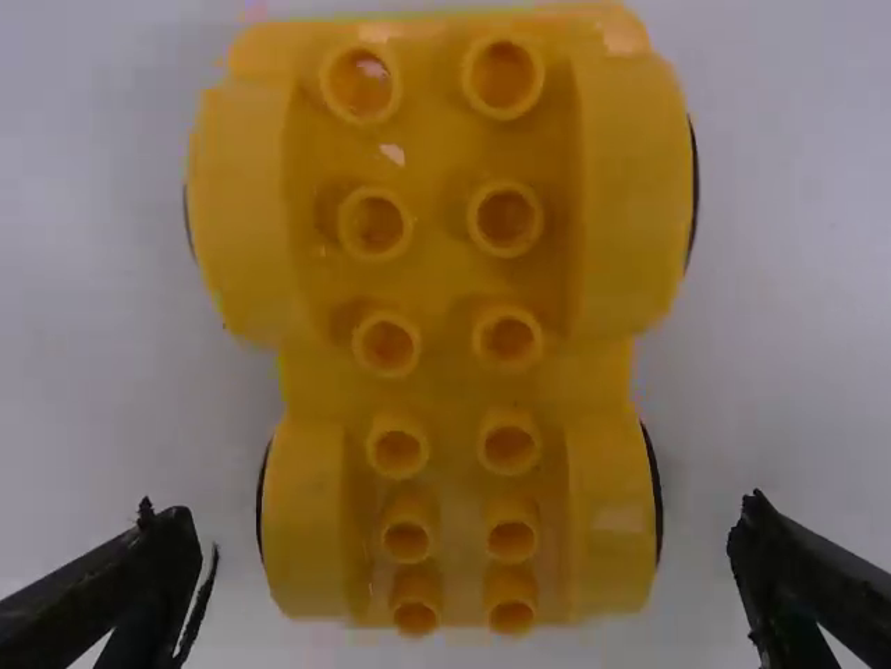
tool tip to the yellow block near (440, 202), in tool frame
3 millimetres to the left, 58 millimetres up, 2 millimetres back.
